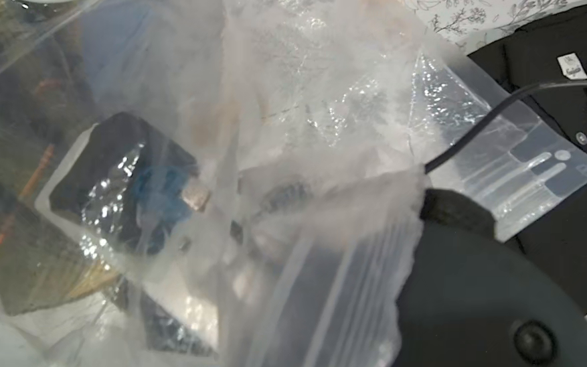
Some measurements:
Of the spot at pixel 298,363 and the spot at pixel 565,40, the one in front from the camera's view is the spot at pixel 298,363.
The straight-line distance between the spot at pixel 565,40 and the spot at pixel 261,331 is 50.5 cm.
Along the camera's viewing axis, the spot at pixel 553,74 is 45.4 cm out.
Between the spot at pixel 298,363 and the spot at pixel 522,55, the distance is 45.0 cm.
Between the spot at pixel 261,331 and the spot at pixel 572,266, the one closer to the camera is the spot at pixel 261,331.
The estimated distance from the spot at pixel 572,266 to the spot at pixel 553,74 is 16.7 cm.
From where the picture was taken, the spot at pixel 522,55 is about 44.4 cm away.
